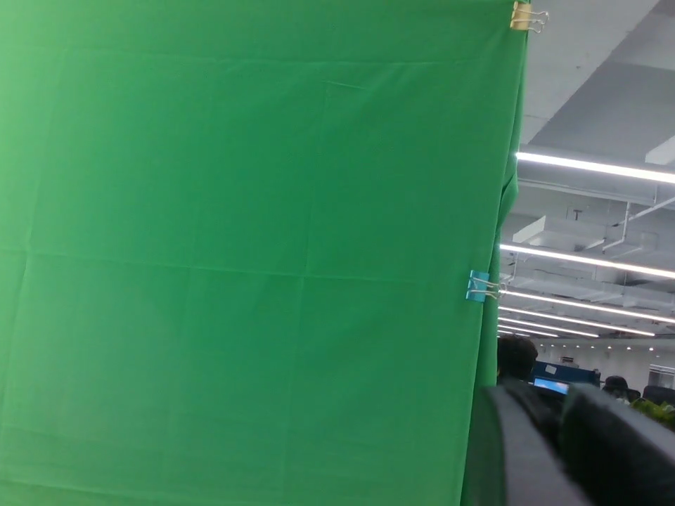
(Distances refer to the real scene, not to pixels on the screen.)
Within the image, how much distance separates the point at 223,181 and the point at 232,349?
0.175 metres

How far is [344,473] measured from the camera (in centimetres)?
63.1

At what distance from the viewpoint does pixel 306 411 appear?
64.0 centimetres

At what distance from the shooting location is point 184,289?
0.656 meters

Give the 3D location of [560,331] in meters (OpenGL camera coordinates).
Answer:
(2.254, -0.796, -6.587)

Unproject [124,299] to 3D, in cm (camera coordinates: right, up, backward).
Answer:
(-22.4, -4.9, -65.9)

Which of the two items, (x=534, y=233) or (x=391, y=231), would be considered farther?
(x=534, y=233)

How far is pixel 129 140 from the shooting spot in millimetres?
670

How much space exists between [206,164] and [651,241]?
5977mm

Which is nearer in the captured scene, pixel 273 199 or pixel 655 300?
pixel 273 199

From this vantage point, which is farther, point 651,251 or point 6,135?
point 651,251

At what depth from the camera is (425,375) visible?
2.054 ft

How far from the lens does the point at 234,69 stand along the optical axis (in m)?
0.670

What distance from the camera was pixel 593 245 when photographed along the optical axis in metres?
5.905

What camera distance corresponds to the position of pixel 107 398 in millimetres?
656

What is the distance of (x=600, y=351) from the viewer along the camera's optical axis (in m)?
6.521

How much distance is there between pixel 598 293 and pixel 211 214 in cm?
640.3

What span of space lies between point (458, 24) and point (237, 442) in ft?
1.577

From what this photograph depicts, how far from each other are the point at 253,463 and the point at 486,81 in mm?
450

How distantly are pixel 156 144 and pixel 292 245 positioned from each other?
0.181m

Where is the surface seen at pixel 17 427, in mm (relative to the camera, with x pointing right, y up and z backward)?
(-338, -185, -660)
